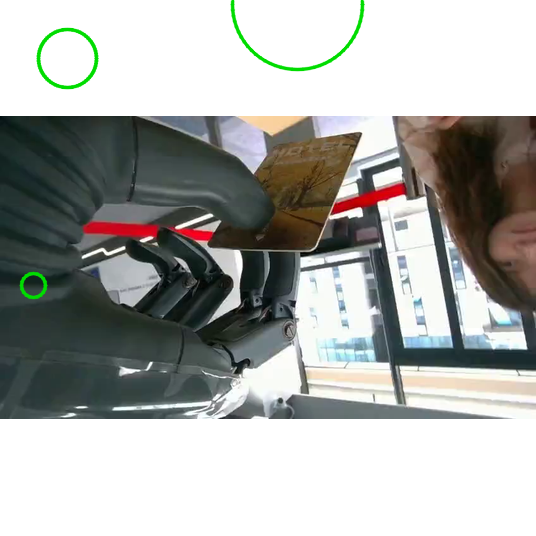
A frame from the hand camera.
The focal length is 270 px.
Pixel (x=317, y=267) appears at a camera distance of 4.16 m.
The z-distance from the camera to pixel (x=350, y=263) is 3.91 m.
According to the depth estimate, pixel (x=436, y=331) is 3.27 m from the camera.
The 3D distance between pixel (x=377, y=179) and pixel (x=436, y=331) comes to 2.01 m.
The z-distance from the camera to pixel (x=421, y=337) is 3.35 m.
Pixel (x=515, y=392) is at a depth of 3.30 m.
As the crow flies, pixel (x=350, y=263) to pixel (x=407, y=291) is 0.84 m.
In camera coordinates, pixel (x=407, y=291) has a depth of 3.43 m.
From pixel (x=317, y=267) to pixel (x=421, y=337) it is 1.65 m.
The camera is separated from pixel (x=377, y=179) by 3.46 m.
